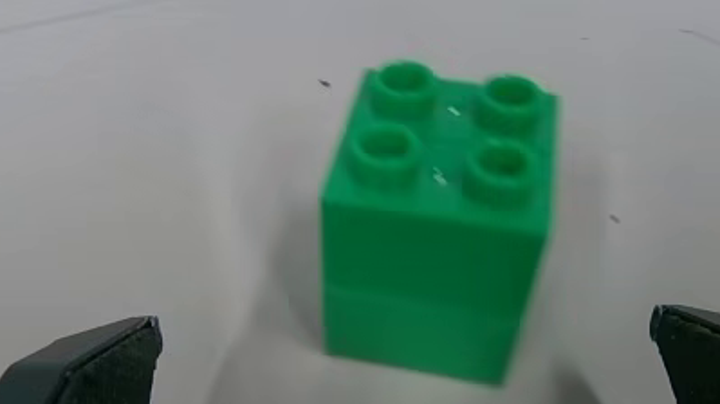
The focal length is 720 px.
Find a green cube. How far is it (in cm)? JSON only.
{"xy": [443, 217], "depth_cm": 9.6}
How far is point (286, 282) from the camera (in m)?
0.133
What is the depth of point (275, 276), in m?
0.134
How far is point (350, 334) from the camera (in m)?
0.116
